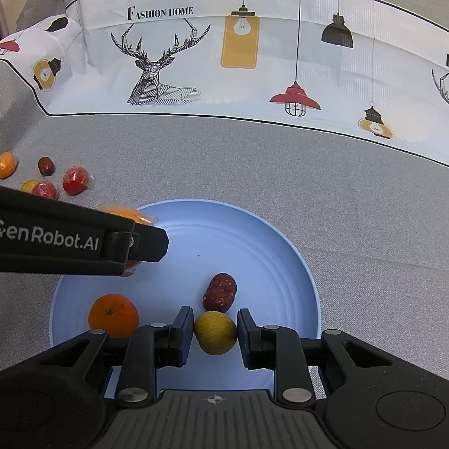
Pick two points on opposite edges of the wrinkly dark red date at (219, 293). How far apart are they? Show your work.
Physical span ≈ 2.1 cm
Edge pixels: (207, 288), (234, 300)
Span in pixels = sqrt((234 - 207)^2 + (300 - 288)^2) = 30 px
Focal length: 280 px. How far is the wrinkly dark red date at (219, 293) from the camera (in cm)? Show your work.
Distance = focal length * physical span / span in pixels = 280 * 2.1 / 30 = 19.6 cm
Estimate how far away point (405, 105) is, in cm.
35.4
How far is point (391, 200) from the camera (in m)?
0.276
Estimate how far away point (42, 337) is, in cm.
19.3
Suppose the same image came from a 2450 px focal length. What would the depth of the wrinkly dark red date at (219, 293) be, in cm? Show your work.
Distance = focal length * physical span / span in pixels = 2450 * 2.1 / 30 = 171.5 cm
